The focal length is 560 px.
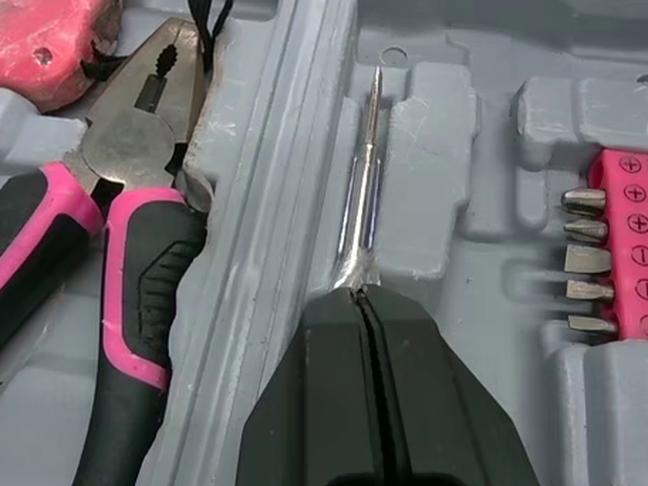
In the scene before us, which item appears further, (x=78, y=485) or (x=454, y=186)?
(x=454, y=186)

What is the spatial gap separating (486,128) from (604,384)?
69 millimetres

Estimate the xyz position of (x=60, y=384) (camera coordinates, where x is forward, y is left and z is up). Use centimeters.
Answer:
(10.9, 5.3, -2.8)

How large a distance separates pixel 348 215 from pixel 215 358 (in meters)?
0.041

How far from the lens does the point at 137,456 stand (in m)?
0.100

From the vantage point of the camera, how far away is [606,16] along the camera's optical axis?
0.153 meters

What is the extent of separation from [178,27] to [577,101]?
0.103 meters

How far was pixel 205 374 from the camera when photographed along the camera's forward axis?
0.342 ft

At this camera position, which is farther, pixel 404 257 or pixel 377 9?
pixel 377 9

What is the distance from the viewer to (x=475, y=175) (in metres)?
0.134

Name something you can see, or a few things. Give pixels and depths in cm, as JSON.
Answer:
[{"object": "pliers", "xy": [37, 266], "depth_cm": 11.4}, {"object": "thin metal rod", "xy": [358, 178], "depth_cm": 12.6}]

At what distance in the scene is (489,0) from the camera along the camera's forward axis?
155 millimetres

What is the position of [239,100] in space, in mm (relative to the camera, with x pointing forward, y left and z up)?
(137, 21, 35)

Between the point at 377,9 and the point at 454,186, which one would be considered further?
the point at 377,9

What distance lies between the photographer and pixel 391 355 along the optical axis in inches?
2.82

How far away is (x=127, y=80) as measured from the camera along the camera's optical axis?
13.9cm

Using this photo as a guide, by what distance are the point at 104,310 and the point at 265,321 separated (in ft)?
0.105

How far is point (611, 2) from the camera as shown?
0.151 metres
